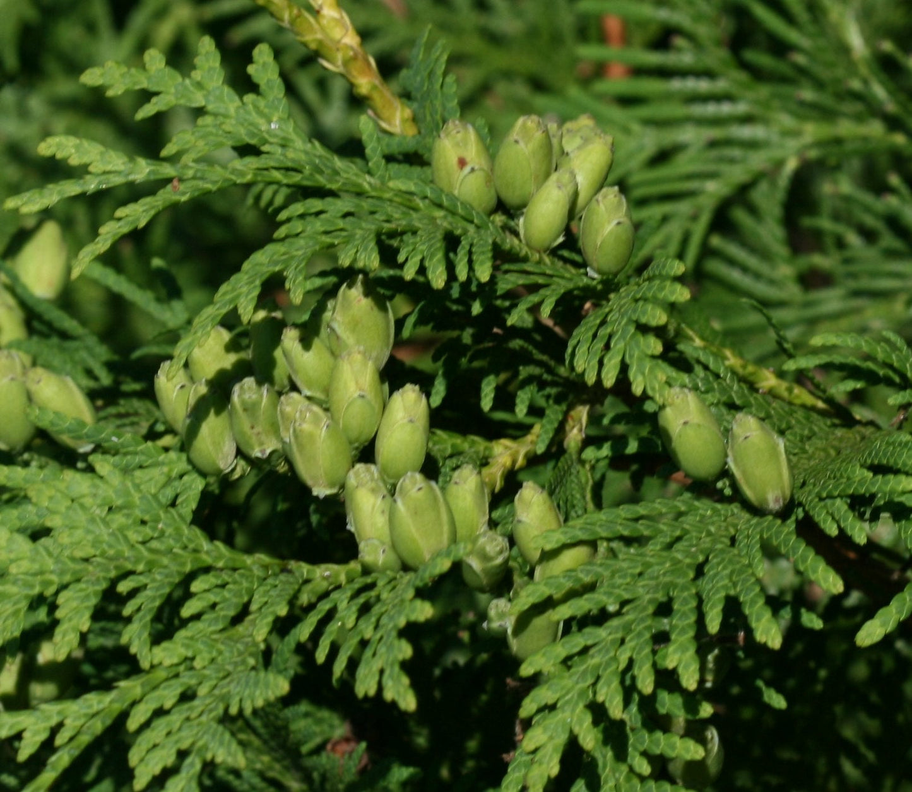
Say how far the cluster of green cones at x=543, y=185 is from the immature seed cone at x=758, y=463. Tell me briefly.
About 0.03 meters, straight-line.
So how far away from us is the cluster of green cones at x=543, y=185 in this picture? Tell me briefly.
About 0.16 meters.
Find the distance between the point at x=452, y=165 and the point at x=609, y=572. Tell me briefly.
~0.04 meters
What's the distance from my viewpoint to the immature seed cone at x=758, y=463? Tell me briefly.
Roughly 0.15 meters.
What's the distance from my viewpoint to the point at x=630, y=563? Tell me briefly.
Close to 0.15 meters.
